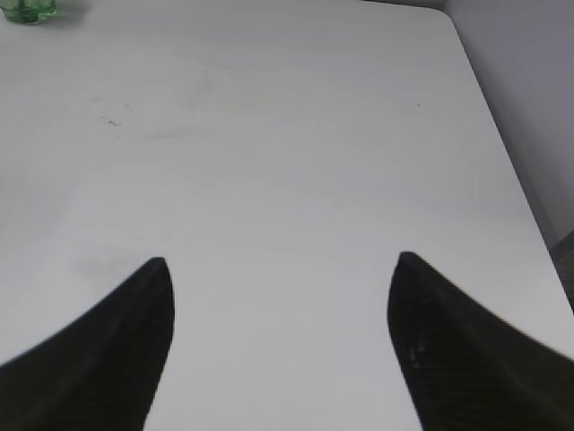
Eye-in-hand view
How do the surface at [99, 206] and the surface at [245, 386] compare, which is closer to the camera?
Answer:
the surface at [245, 386]
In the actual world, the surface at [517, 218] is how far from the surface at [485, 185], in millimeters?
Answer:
43 millimetres
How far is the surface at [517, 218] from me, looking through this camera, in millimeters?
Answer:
413 millimetres
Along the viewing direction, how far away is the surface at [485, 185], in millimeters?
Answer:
434 millimetres
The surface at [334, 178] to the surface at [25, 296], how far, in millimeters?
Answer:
266 millimetres
